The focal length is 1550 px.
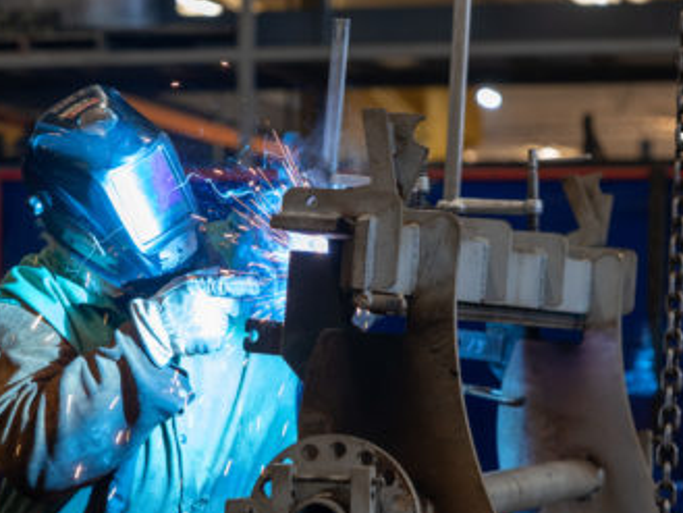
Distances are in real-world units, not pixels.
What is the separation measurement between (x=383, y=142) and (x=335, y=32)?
0.58m

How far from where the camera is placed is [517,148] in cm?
2276

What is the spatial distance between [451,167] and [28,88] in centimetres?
729

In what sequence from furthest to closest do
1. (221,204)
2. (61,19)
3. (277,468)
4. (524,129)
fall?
(524,129)
(61,19)
(221,204)
(277,468)

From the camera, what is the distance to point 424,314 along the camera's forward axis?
2021 mm

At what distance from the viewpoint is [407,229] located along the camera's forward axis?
2002mm

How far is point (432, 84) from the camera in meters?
9.15

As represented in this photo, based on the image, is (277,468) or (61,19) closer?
(277,468)

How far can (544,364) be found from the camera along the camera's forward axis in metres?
2.94

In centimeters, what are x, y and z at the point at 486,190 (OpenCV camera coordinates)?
(60, -27, 636)

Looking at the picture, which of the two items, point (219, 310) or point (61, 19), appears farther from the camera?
point (61, 19)

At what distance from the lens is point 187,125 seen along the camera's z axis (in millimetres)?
7549

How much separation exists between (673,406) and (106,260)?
1099 millimetres

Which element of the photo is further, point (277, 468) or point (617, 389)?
point (617, 389)

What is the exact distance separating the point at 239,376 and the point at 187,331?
26cm

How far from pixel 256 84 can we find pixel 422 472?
688 centimetres

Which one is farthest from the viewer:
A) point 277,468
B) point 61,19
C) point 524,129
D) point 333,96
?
point 524,129

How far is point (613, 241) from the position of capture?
629 cm

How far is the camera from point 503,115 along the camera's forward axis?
71.6 ft

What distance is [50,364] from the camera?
267cm

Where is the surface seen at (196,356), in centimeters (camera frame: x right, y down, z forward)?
(-26, 18, 274)

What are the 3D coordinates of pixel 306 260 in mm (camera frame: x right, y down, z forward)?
(-47, 6, 2074)

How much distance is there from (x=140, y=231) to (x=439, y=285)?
0.95 meters
